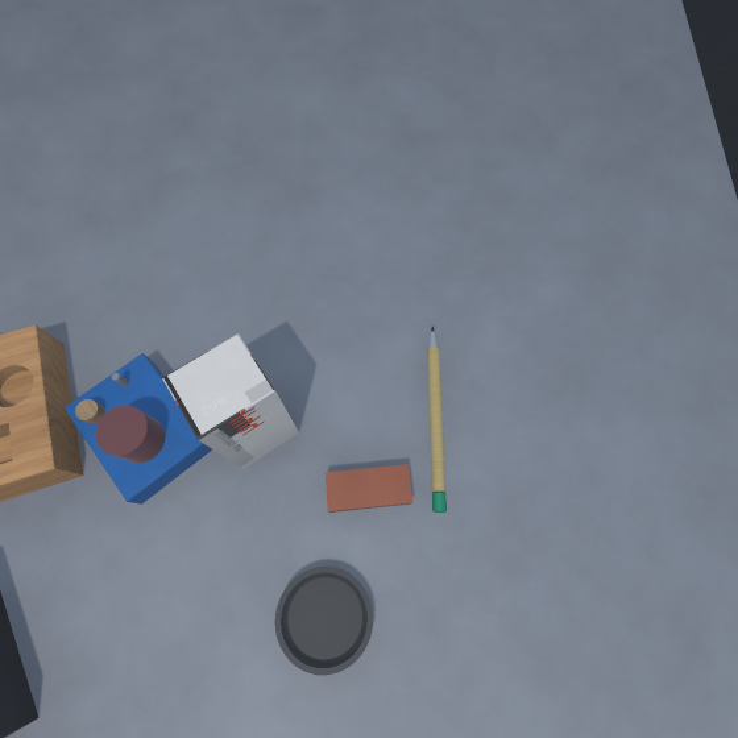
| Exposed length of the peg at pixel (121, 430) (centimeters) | 3 cm |
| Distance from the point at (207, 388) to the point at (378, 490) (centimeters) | 13 cm |
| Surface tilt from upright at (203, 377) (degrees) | 90° |
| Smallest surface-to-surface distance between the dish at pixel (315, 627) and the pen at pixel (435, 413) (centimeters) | 6 cm |
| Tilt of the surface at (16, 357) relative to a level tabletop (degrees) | 0° |
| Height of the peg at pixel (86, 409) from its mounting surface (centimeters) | 1 cm |
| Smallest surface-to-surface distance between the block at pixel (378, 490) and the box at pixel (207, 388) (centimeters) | 3 cm |
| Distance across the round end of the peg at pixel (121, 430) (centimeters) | 3 cm |
